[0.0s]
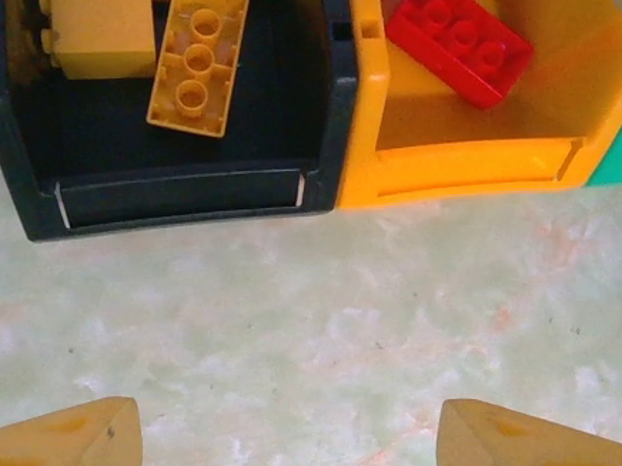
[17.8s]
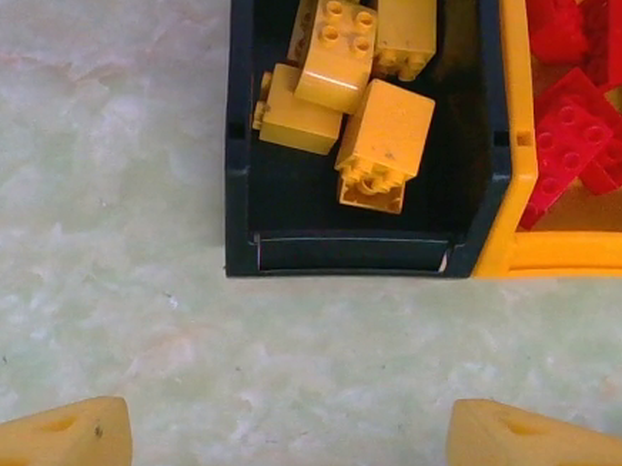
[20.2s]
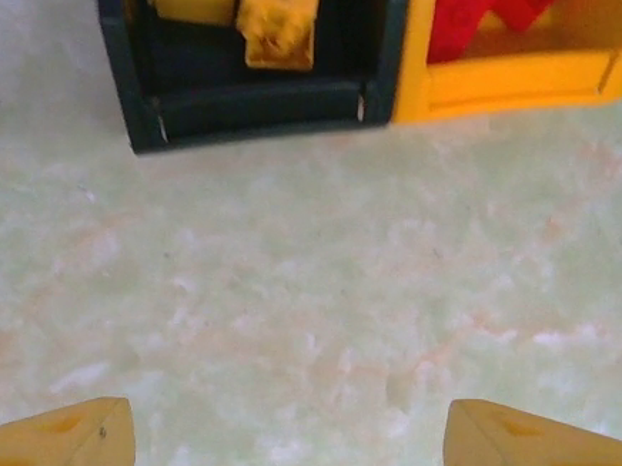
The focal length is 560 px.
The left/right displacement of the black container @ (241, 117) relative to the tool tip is 2.3 cm left.
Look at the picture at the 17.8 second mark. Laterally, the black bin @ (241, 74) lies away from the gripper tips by 2.1 cm left.
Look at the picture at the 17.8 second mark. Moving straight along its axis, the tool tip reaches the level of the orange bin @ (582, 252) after 16.4 cm.
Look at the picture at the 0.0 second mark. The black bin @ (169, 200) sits 13.2 cm from the gripper's fingertips.
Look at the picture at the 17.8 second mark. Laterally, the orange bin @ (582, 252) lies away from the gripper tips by 14.3 cm right.
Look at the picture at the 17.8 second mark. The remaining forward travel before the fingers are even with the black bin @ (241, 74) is 16.1 cm.
